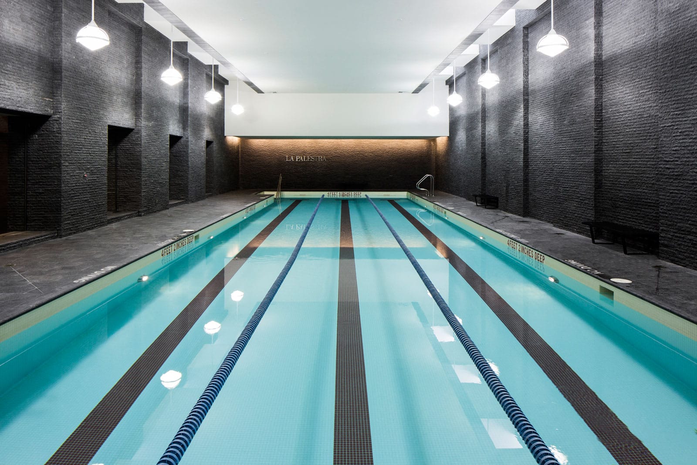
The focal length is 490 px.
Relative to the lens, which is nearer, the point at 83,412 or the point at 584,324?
the point at 83,412

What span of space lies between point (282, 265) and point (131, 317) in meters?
2.20

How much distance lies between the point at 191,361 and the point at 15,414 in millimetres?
993

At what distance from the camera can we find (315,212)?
1067 cm

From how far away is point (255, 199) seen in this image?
1337cm

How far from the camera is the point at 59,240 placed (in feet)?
21.4

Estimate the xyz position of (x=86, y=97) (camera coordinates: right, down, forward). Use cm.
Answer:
(-392, -203, 728)

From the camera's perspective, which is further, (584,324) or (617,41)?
(617,41)

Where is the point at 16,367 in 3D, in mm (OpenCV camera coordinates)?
(-2144, 872, 3133)

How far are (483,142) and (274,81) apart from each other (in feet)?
18.8

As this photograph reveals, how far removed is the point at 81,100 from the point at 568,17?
7.45 m

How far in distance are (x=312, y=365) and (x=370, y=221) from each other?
7.32m

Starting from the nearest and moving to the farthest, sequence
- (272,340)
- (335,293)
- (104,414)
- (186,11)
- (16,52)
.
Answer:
(104,414) → (272,340) → (335,293) → (16,52) → (186,11)

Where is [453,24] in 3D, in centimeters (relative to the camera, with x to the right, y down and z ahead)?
(167, -331, 771)

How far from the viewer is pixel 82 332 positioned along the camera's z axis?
150 inches

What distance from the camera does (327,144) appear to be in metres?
17.6

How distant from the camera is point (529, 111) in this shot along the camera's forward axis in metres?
9.30

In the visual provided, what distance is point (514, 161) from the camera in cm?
1000

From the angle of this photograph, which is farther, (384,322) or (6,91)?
(6,91)

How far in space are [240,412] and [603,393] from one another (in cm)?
207

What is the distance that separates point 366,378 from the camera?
3016 mm

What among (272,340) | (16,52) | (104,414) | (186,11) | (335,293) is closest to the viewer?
(104,414)

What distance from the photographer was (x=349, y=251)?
7.01 meters
